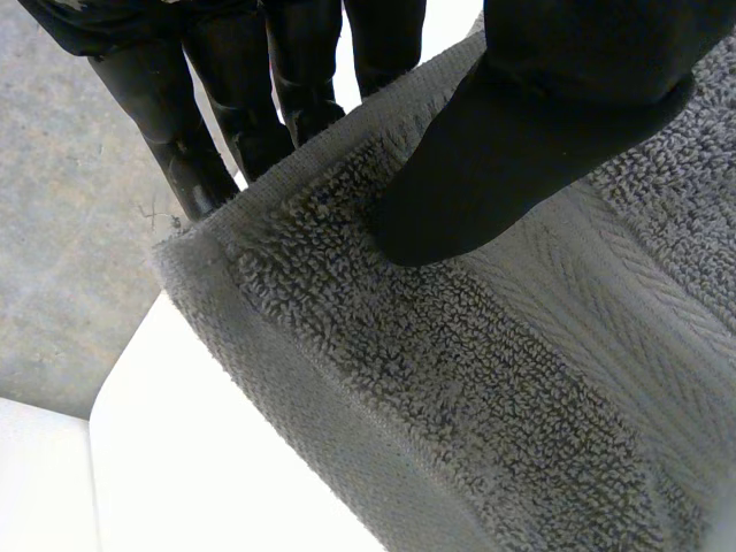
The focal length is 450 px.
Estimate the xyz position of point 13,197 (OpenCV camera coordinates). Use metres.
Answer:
(-0.404, -0.094, 0.508)

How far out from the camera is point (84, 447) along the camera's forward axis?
1.727ft

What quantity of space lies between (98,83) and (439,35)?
40.0 cm

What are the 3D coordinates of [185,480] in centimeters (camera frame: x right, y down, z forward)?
(-14.1, 15.4, 34.5)

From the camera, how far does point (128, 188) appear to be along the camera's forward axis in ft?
1.865

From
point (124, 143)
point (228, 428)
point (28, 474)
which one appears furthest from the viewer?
point (124, 143)

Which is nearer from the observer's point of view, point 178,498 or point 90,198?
point 178,498

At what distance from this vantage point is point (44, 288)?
54.6 cm

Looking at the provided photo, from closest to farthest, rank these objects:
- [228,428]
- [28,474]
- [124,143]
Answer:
[228,428] < [28,474] < [124,143]

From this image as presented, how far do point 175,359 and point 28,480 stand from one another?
171 millimetres

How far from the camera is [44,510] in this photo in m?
0.405

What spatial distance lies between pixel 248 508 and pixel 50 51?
1.735 ft

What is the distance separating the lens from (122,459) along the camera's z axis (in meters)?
0.448

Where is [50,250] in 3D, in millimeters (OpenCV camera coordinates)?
(-384, -36, 539)

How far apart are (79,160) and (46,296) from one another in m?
0.171

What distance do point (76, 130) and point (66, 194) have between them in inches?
3.02

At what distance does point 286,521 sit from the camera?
25.1 centimetres

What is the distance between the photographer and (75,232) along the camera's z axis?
54.9 cm

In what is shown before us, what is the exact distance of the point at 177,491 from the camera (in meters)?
0.346

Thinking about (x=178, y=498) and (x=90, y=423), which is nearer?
(x=178, y=498)

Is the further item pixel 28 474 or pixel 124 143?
pixel 124 143

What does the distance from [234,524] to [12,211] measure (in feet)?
1.505

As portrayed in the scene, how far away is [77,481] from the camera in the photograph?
1.519 ft
